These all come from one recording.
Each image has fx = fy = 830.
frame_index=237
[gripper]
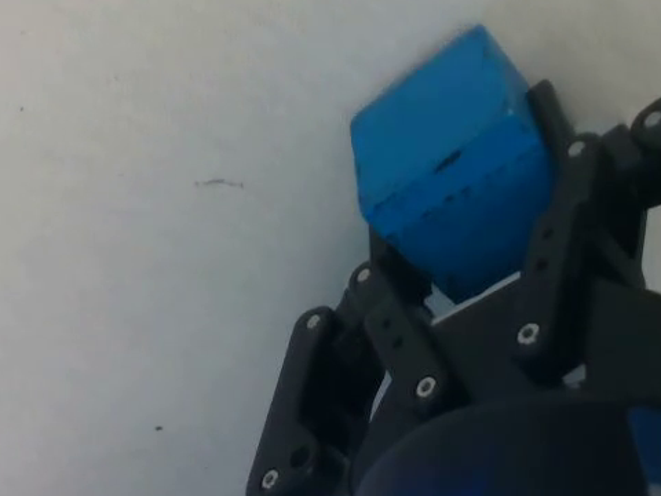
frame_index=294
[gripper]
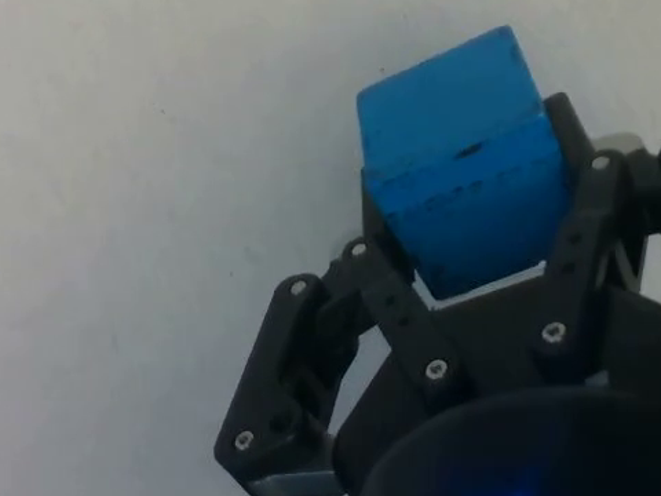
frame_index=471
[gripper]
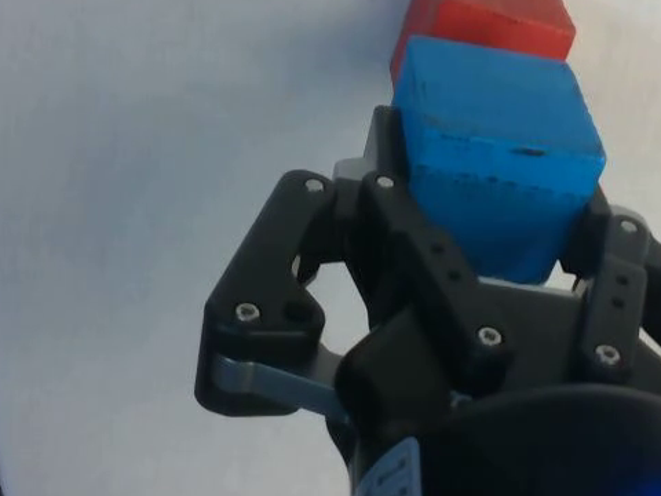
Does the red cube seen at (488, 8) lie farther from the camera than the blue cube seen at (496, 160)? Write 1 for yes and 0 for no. 1
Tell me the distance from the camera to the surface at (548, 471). 0.106 metres
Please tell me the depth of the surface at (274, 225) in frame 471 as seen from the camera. 0.178 metres
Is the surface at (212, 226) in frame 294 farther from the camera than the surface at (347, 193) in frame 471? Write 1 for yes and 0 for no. 1
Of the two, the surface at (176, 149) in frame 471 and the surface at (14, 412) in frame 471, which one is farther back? The surface at (14, 412) in frame 471
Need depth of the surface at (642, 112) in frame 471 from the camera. 0.350 metres
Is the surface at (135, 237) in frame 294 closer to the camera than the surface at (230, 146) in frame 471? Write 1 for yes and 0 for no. 0
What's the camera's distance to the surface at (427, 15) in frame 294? 0.361 metres
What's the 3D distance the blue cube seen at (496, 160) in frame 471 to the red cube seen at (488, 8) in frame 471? 0.097 metres
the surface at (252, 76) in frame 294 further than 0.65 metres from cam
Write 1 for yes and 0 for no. 0
